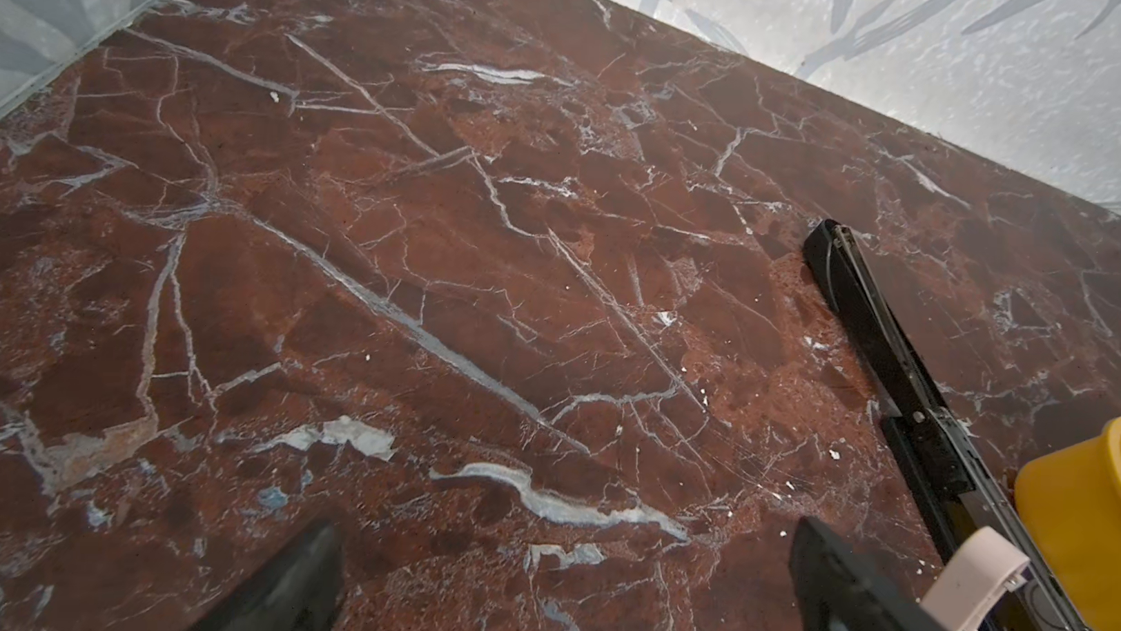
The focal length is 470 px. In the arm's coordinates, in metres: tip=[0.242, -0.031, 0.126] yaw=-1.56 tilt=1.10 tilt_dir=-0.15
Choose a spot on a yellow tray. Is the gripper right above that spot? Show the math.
Yellow tray: at (1097, 497)
Going straight down, the gripper lands at: (471, 592)
Error right in the image ≈ 0.327 m
Error up in the image ≈ 0.039 m
Image right, in the arm's axes = (cos(yaw), sin(yaw)) = (cos(-1.56), sin(-1.56)) = (0.011, -1.000)
Image up, in the arm's axes = (-sin(yaw), cos(yaw)) = (1.000, 0.011)
Move = error right × image right + error up × image up = 0.327 × (0.011, -1.000) + 0.039 × (1.000, 0.011) = (0.043, -0.327) m
New position = tip + move = (0.242, -0.031) + (0.043, -0.327) = (0.285, -0.358) m
Distance to move = √(0.043² + (-0.327)²) = 0.330 m
Lined up (within 0.02 m)? 0.330 ≥ 0.02, so no
